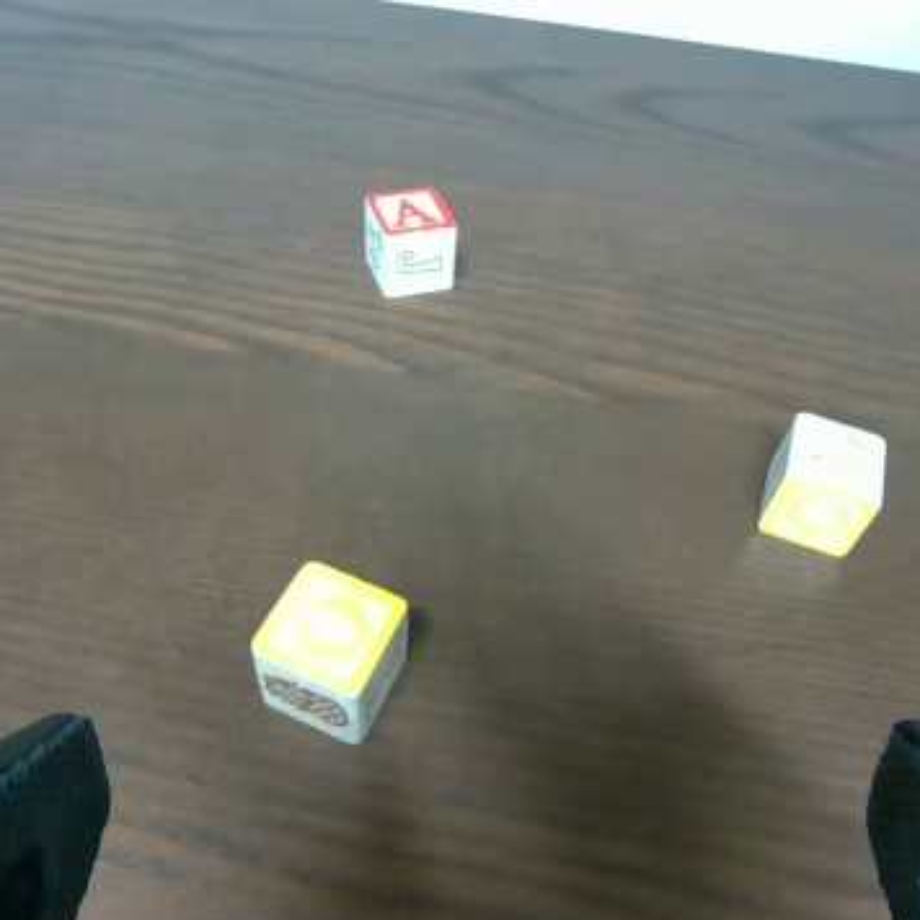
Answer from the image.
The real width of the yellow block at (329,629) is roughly 0.029 meters.
